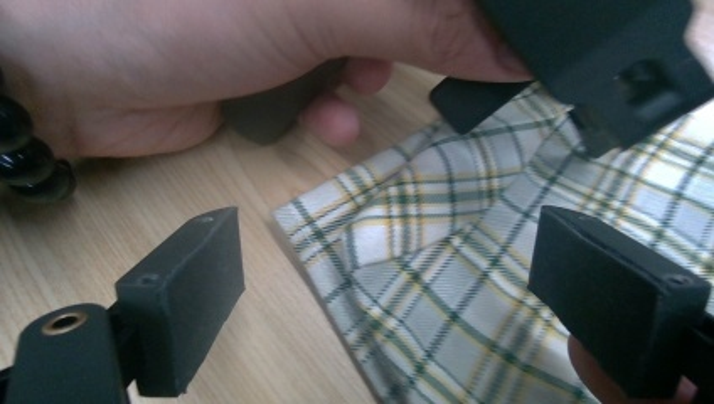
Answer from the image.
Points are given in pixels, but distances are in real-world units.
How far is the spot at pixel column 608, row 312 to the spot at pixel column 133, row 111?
12.9 centimetres
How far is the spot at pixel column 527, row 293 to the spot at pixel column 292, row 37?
9.9 centimetres
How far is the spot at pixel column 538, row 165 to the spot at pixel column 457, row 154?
3.4 centimetres
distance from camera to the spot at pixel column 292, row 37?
8.9 centimetres
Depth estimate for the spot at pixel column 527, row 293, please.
11.1 centimetres
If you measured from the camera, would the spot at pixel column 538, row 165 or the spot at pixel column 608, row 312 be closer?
the spot at pixel column 608, row 312
